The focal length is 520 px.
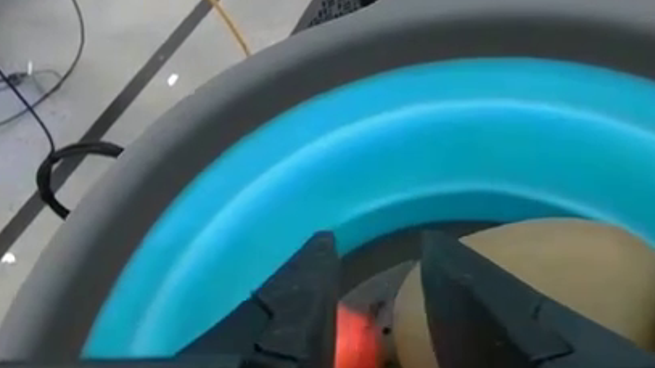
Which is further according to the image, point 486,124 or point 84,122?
point 84,122

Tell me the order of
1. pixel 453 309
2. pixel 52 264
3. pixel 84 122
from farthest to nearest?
pixel 84 122
pixel 52 264
pixel 453 309

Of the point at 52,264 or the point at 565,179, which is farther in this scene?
the point at 565,179

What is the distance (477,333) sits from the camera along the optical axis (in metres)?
0.076

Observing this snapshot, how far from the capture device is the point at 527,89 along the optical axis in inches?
5.48

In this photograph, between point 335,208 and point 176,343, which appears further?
point 335,208

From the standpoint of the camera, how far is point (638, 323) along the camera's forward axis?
11.1 centimetres

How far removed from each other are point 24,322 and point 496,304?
94 millimetres

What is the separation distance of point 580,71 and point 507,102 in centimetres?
1.9

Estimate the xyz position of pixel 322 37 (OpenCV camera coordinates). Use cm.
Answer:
(-0.1, -3.8, 13.5)

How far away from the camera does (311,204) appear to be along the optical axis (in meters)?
0.149

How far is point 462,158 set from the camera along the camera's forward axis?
0.150 metres

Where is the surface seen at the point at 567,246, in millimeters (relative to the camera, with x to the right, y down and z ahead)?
(57, 15, 125)

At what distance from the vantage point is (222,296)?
0.458 ft

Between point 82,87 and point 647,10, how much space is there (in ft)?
6.505

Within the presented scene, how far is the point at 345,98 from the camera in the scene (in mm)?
143

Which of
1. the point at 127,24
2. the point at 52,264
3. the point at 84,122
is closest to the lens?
the point at 52,264

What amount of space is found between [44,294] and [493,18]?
123 mm

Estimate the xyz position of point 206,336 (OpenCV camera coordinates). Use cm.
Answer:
(-1.5, 1.9, 6.5)

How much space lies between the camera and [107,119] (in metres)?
1.726

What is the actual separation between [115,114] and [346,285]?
5.753ft

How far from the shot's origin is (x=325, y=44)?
0.134m

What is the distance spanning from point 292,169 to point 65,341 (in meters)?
0.068
